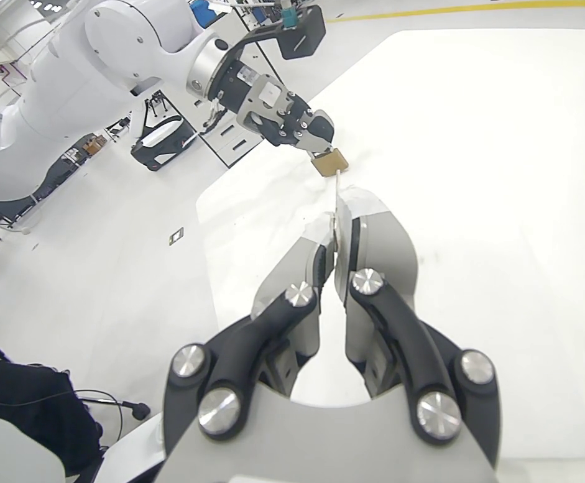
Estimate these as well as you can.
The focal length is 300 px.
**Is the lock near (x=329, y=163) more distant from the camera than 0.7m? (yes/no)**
no

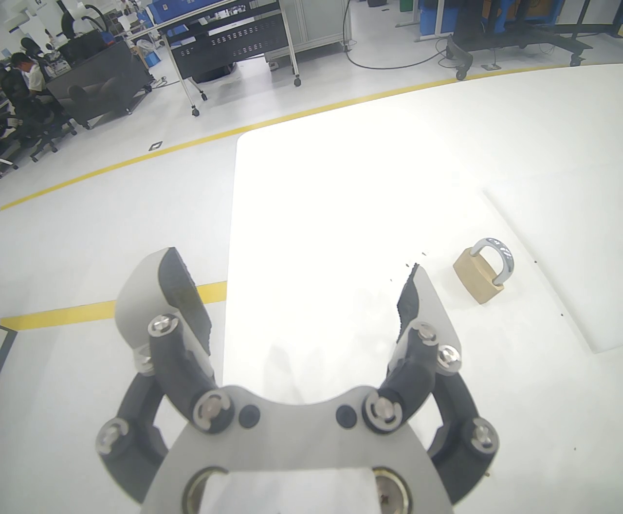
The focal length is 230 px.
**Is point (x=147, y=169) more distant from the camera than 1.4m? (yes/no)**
yes

